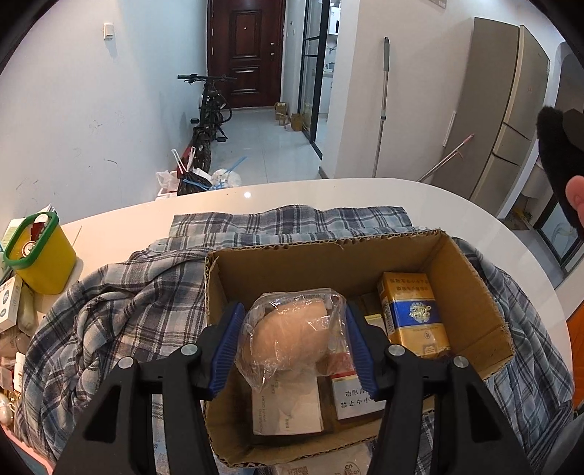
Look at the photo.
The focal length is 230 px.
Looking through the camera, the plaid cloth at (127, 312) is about 18.4 centimetres away.
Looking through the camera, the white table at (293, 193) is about 37.2 centimetres away.
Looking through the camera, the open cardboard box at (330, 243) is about 15.6 centimetres away.
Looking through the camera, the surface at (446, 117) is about 127.2 centimetres away.
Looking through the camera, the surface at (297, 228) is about 30.5 centimetres away.
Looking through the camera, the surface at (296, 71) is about 241.4 centimetres away.
